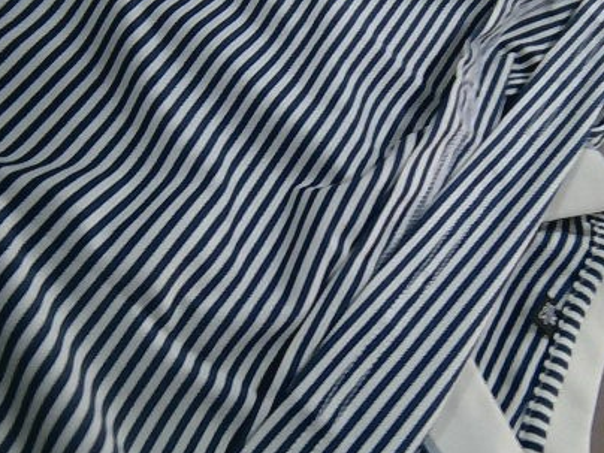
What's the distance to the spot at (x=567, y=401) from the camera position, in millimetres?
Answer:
271 mm.
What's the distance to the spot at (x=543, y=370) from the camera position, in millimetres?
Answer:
275 mm.
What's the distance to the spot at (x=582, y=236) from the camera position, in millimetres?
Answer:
308 mm.
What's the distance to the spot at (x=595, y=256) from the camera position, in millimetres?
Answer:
304 mm.
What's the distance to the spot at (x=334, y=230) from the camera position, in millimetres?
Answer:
264 mm.
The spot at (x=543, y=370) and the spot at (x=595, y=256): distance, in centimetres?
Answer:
6 cm.
